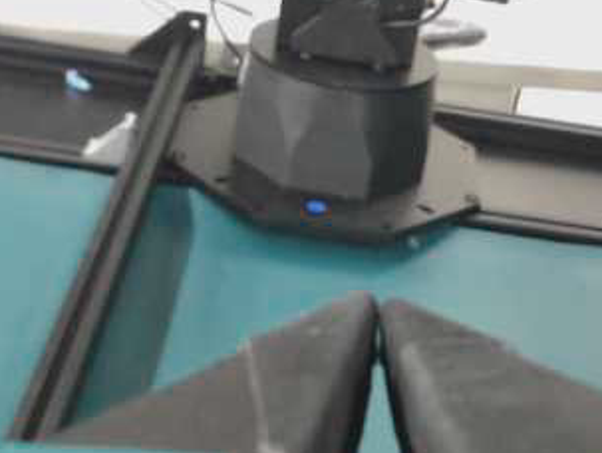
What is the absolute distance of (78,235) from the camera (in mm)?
763

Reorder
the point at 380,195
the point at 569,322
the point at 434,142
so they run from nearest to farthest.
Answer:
the point at 569,322
the point at 380,195
the point at 434,142

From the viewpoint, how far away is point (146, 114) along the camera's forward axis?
0.845 metres

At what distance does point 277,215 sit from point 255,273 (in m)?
0.051

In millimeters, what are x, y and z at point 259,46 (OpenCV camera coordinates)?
(-26, -111, 809)

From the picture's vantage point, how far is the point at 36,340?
2.180 feet

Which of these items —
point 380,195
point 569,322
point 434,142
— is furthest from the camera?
point 434,142

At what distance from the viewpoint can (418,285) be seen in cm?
76.8

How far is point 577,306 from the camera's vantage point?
77.0 cm

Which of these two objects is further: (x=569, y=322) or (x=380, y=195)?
(x=380, y=195)

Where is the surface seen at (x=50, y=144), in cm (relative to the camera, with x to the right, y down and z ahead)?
(-16.2, -5.3, 85.3)

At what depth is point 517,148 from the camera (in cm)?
96.7

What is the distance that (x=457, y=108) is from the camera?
98.2cm

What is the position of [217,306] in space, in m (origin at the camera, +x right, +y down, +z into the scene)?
(-0.046, 0.044, 0.714)

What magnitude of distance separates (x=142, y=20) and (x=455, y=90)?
1.135 feet

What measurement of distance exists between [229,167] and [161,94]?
0.258 ft

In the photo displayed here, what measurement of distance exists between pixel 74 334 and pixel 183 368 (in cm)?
7.0

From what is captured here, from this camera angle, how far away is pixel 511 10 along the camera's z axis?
4.807 feet

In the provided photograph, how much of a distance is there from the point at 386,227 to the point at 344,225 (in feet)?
0.086

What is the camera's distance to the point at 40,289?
0.706m

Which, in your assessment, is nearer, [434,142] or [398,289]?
[398,289]

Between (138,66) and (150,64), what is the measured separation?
0.034 ft

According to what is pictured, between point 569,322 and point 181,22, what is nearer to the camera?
point 569,322
